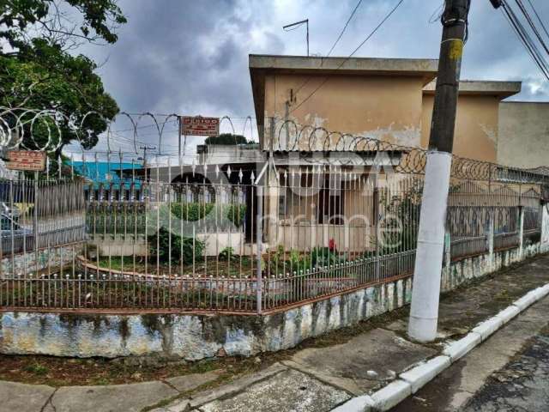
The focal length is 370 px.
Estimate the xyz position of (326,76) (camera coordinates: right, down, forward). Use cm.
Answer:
(167, -415, 1202)

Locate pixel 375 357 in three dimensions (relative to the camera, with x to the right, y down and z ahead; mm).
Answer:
(1205, 1810, 4465)

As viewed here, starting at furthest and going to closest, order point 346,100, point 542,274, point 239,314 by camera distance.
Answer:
point 346,100 > point 542,274 > point 239,314

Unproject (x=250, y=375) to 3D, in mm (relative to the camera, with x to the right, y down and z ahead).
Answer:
(-246, 1770, 3902)

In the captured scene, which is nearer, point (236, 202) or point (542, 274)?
point (236, 202)

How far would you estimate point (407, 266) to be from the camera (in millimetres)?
6453

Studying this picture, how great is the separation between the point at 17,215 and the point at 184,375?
368cm

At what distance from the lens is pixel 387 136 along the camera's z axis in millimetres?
12289

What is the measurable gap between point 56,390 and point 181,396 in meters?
1.21

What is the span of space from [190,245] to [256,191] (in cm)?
238

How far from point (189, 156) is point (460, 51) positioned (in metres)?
3.91

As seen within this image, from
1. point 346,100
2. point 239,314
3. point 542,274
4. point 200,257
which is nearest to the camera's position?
point 239,314

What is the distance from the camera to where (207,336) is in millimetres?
4152

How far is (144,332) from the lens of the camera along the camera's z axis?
4.05 metres

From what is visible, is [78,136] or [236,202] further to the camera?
[236,202]

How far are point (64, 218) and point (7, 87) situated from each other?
316 inches

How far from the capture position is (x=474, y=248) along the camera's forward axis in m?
8.48

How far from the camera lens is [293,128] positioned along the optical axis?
1203 centimetres

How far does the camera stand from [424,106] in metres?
14.6

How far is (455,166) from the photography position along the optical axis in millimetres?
7535

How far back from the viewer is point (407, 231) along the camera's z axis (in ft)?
21.4

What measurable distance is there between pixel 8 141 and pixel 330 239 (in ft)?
14.0

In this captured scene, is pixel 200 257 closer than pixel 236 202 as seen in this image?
No
